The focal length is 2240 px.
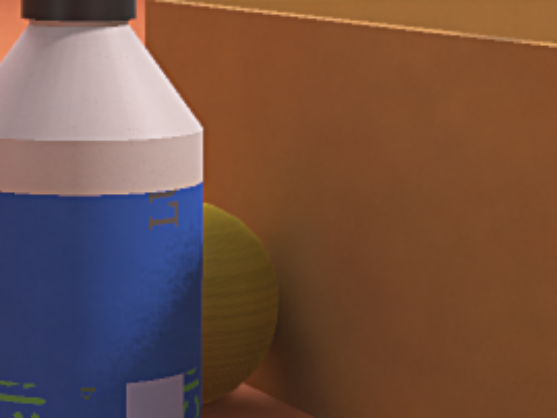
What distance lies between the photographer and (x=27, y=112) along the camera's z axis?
559 millimetres

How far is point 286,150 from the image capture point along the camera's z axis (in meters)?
0.685

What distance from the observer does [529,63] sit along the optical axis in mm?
557

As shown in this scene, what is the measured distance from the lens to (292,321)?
0.686 meters
